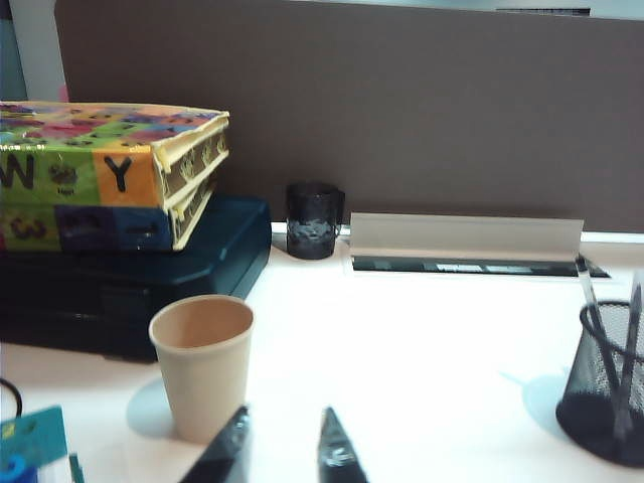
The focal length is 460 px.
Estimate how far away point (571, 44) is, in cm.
64.1
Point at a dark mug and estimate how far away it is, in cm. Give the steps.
Position in the image: (314, 203)
Edge pixels: (315, 182), (315, 259)
Span in the image = 259 - 182 = 77 px
Physical span ≈ 11.5 cm
Depth = focal length × physical span / span in the image = 460 × 11.5 / 77 = 68.7 cm
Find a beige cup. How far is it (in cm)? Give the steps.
Position in the image: (199, 334)
Edge pixels: (200, 296), (200, 443)
Span in the image = 443 - 296 = 147 px
Physical span ≈ 11.1 cm
Depth = focal length × physical span / span in the image = 460 × 11.1 / 147 = 34.7 cm
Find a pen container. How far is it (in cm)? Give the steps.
Position in the image: (594, 407)
Edge pixels: (600, 303), (600, 456)
Span in the image = 456 - 303 = 153 px
Physical span ≈ 12.0 cm
Depth = focal length × physical span / span in the image = 460 × 12.0 / 153 = 36.1 cm
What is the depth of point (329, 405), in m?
0.395
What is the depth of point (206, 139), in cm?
54.4
